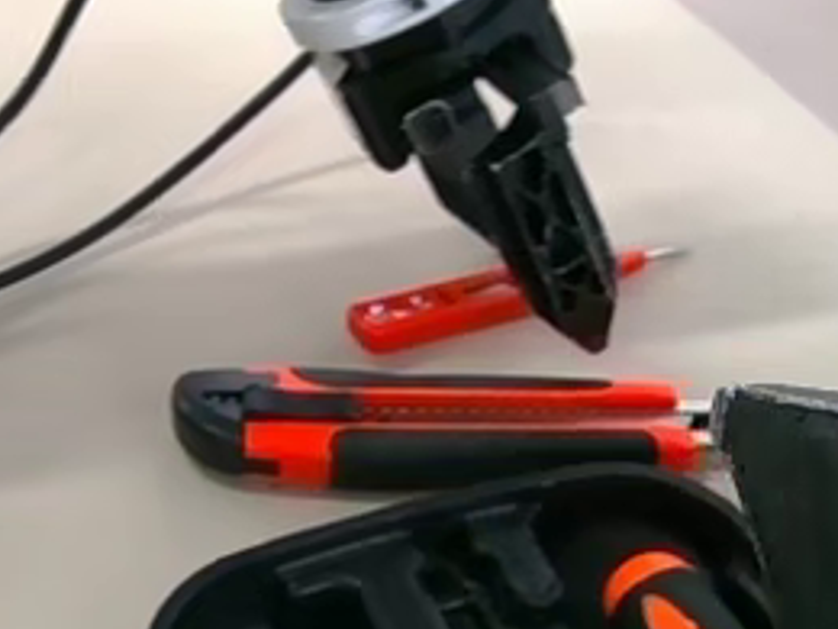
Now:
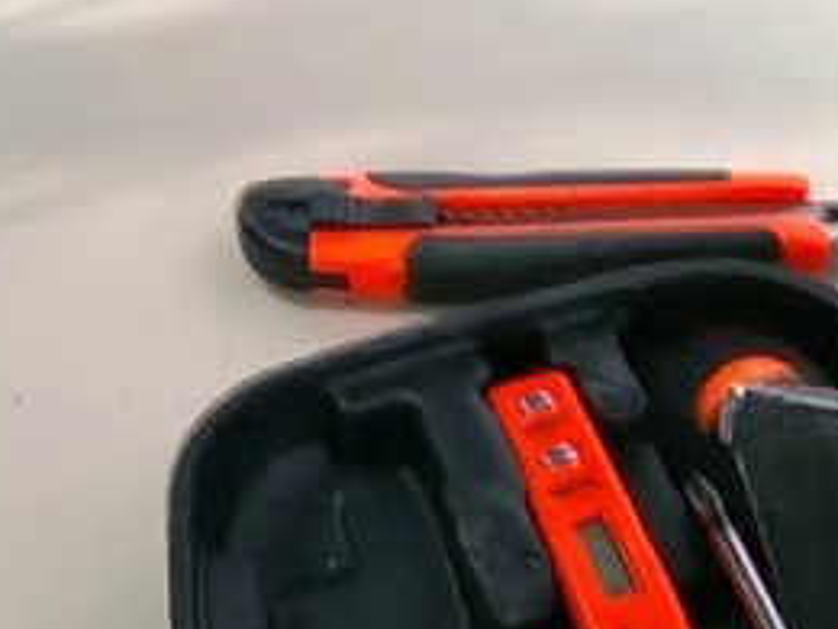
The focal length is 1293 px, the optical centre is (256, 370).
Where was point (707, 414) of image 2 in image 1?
[617, 600]
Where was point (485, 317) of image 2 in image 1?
[419, 510]
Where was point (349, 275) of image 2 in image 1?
[280, 462]
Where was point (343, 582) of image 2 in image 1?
out of view
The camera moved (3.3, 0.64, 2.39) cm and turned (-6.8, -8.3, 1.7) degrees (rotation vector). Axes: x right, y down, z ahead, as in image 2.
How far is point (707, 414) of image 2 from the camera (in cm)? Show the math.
Same point in image 1: (617, 600)
Lens distortion: small
With the camera's turn undone = (617, 600) rotated by (6.8, 8.3, -1.7) degrees = (827, 438)
Parallax in x = 827 - 707 = 120 px
Pixels from centre = 827 - 256 = 571 px
Depth = (focal length · move right - pixels from centre · move ahead) / parallax = (1293 · 3.3 - 571 · 2.39) / 120 = (4266.9 - 1364.69) / 120 = 2902.21 / 120 = 24.2 cm
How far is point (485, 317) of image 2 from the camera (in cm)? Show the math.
Same point in image 1: (419, 510)
Lens distortion: small
With the camera's turn undone = (419, 510) rotated by (6.8, 8.3, -1.7) degrees = (615, 350)
Parallax in x = 615 - 485 = 130 px
Pixels from centre = 615 - 256 = 359 px
Depth = (focal length · move right - pixels from centre · move ahead) / parallax = (1293 · 3.3 - 359 · 2.39) / 130 = (4266.9 - 858.01) / 130 = 3408.89 / 130 = 26.2 cm
